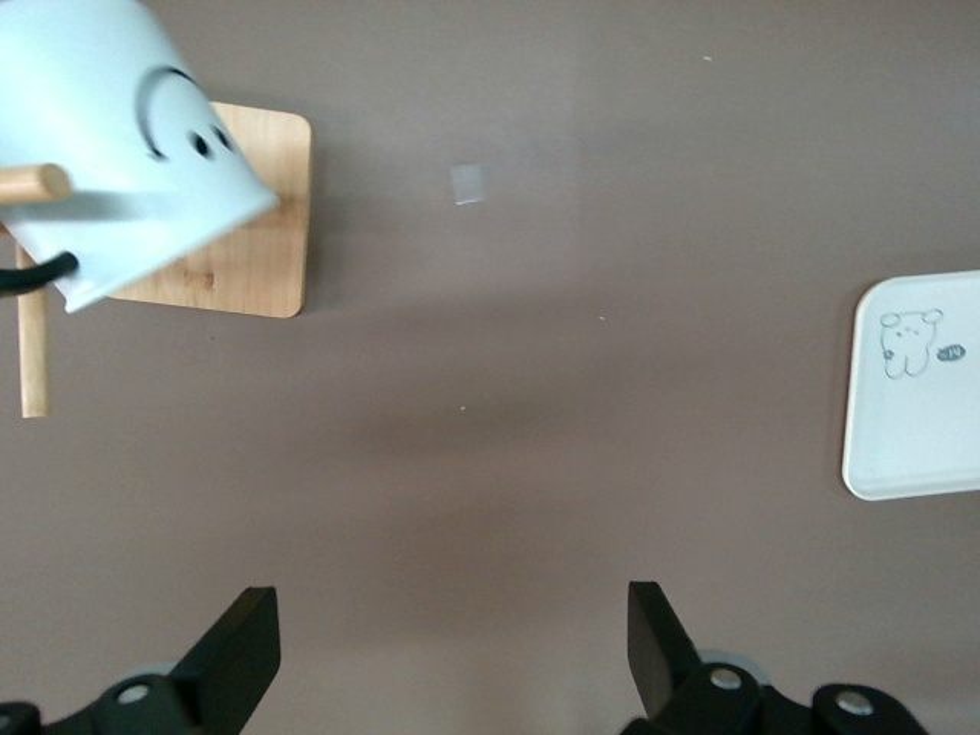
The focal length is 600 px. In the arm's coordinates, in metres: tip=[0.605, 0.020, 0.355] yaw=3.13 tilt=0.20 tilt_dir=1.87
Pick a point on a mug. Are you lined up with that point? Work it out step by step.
Mug: at (103, 103)
Going straight down, the gripper lands at: (455, 329)
Error right in the picture ~ -0.109 m
Error up in the picture ~ 0.139 m
Picture right, in the arm's axes = (cos(yaw), sin(yaw)) = (cos(3.13), sin(3.13)) = (-1.000, 0.012)
Picture up, in the arm's axes = (-sin(yaw), cos(yaw)) = (-0.012, -1.000)
Move = error right * picture right + error up * picture up = -0.109 * (-1.000, 0.012) + 0.139 * (-0.012, -1.000) = (0.107, -0.140) m
New position = tip + move = (0.605, 0.020) + (0.107, -0.140) = (0.712, -0.120) m
Length of the move = sqrt(0.107**2 + (-0.140)**2) = 0.176 m
Lined up (within 0.02 m)? 0.176 >= 0.02, so no
